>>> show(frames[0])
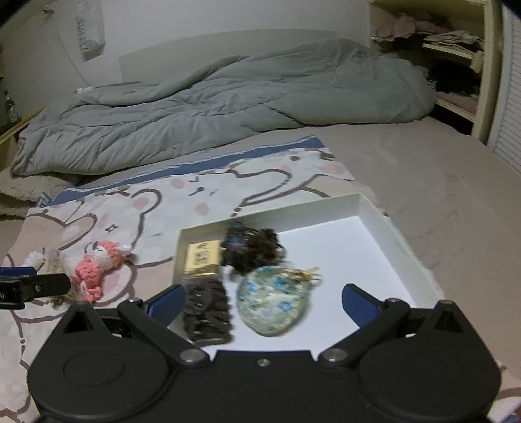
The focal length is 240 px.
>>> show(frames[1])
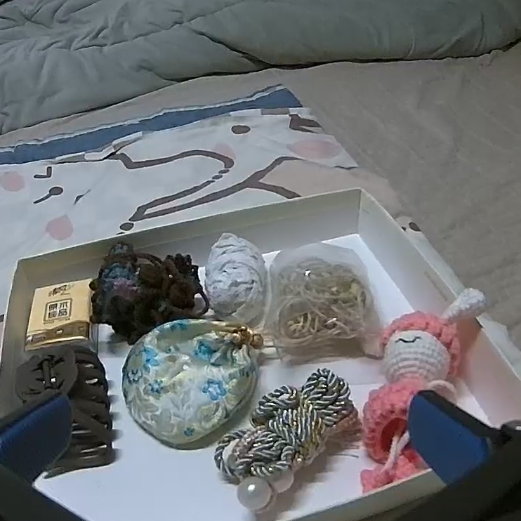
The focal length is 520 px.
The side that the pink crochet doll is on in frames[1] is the right.
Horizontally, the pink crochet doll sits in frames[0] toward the left.
